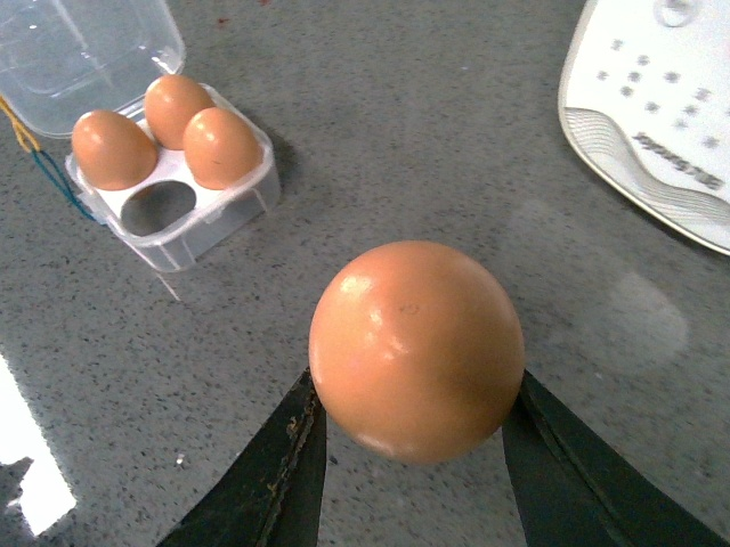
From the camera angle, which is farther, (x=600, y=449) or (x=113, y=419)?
(x=113, y=419)

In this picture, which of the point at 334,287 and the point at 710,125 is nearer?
the point at 334,287

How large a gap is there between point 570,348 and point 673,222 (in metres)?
0.09

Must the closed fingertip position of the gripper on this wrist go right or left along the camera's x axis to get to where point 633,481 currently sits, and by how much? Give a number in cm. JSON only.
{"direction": "right", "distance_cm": 3.1}

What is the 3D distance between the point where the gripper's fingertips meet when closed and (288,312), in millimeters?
160

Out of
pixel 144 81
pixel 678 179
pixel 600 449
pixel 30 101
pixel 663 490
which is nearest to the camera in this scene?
pixel 600 449

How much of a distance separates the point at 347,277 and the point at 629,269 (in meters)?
0.23

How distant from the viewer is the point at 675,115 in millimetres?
209

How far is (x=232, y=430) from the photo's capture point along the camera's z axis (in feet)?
0.73

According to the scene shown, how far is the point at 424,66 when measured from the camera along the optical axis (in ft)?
1.15

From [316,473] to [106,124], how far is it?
9.58 inches

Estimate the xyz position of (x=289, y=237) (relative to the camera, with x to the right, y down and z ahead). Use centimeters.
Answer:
(-4.7, -2.5, 27.7)

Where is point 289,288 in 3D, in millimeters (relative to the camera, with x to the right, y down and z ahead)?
(-44, 6, 259)

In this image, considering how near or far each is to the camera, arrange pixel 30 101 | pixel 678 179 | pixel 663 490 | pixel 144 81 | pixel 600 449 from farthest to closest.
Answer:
pixel 144 81 > pixel 30 101 > pixel 678 179 > pixel 663 490 > pixel 600 449

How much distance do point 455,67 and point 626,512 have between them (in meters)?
0.35

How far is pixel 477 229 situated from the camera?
0.892 ft

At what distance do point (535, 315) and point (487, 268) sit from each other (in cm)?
3.7

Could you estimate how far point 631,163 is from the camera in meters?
0.24

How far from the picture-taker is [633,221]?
0.27 meters

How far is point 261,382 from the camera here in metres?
0.23

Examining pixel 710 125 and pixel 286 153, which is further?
pixel 286 153

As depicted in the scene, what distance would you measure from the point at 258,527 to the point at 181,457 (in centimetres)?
17.9

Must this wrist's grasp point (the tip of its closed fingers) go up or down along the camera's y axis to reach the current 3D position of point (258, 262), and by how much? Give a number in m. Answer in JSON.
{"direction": "up", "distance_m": 0.032}

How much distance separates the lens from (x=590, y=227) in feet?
0.88

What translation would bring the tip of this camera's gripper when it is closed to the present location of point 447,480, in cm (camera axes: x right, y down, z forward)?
(2.9, 6.9, 10.4)

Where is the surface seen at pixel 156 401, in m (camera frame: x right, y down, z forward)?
(-0.107, 0.063, 0.231)

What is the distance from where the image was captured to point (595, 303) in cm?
24.3
